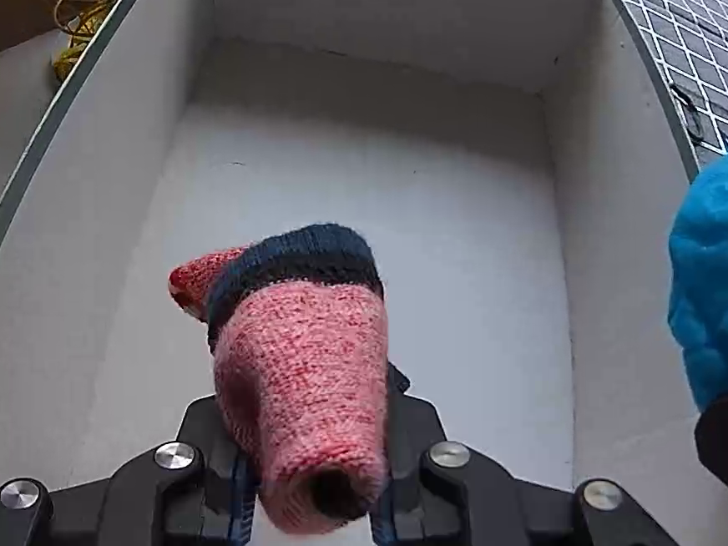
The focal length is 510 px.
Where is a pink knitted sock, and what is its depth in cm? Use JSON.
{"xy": [300, 370], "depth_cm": 7.2}
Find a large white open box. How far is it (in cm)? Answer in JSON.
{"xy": [405, 11], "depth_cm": 24.5}
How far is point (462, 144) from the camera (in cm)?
25.2
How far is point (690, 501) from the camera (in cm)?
10.2
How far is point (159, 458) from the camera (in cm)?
7.6
